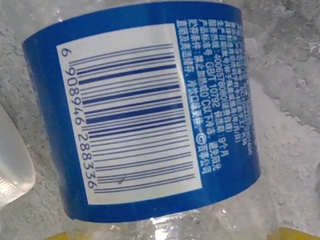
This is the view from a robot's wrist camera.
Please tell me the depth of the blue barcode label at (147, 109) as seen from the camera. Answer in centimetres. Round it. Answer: about 7 cm
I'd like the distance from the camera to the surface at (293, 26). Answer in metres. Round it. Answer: about 0.13 m
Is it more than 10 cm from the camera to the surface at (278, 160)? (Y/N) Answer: Y
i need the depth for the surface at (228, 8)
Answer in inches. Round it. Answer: about 3 in
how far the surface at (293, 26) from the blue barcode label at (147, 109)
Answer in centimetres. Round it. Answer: about 9 cm
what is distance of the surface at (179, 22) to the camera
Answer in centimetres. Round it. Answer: about 7 cm
